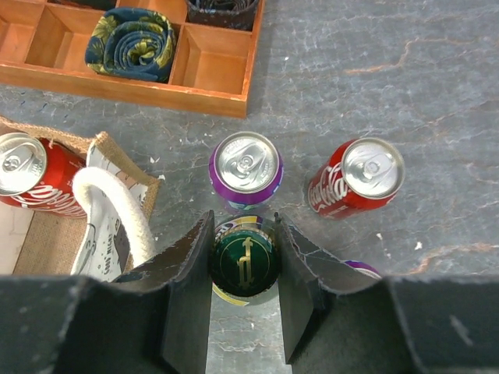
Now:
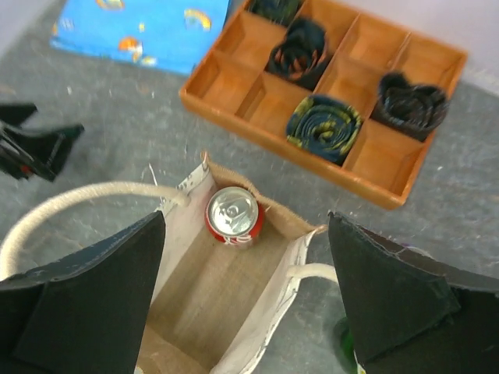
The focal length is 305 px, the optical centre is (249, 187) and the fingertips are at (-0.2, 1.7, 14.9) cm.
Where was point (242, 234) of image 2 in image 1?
[36, 187]
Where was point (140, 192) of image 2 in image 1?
out of view
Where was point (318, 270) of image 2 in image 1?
[89, 177]
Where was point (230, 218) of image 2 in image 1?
[12, 172]
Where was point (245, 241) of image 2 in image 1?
[51, 196]
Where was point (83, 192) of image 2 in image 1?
out of view
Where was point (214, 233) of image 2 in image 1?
[0, 197]
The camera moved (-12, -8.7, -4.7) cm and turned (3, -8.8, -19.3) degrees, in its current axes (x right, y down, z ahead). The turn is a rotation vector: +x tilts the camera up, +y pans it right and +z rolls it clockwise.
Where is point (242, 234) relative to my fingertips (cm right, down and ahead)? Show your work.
Match in image 1: (36, 187)
Lens distortion: small
Without the rotation = (36, 187) rotated by (-3, 8.8, 19.3) degrees = (107, 145)
Parallax in x = 107 − 242 = -135 px
Pixels from centre = 107 − 249 = -142 px
Depth = (focal length × move right − pixels from centre × move ahead) ÷ parallax = (305 × (-12) − (-142) × (-4.7)) ÷ (-135) = (-3660 − 667.4) ÷ (-135) = -4327.4 ÷ (-135) = 32.1 cm
Right of the camera = (x − centre x) × depth ÷ focal length = (242 − 249) × 32.1 ÷ 305 = -0.7 cm
Down from the camera = (y − centre y) × depth ÷ focal length = (234 − 187) × 32.1 ÷ 305 = 4.9 cm
From the fingertips = (right, down, depth) − fingertips = (-0.7, 4.9, 32.1) − (-0.2, 1.7, 14.9) = (-0.5, 3.2, 17.2) cm
If I closed now, would that point be between the fingertips? no
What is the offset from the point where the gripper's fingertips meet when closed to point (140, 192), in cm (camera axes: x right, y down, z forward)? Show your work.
Match in image 1: out of view, so can't triangulate
Depth by eye ≈ 24.6 cm
Right of the camera = (x − centre x) × depth ÷ focal length = (140 − 249) × 24.6 ÷ 305 = -8.8 cm
Down from the camera = (y − centre y) × depth ÷ focal length = (192 − 187) × 24.6 ÷ 305 = 0.4 cm
From the fingertips = (right, down, depth) − fingertips = (-8.8, 0.4, 24.6) − (-0.2, 1.7, 14.9) = (-8.6, -1.3, 9.7) cm
If I closed now, would that point be between the fingertips? no
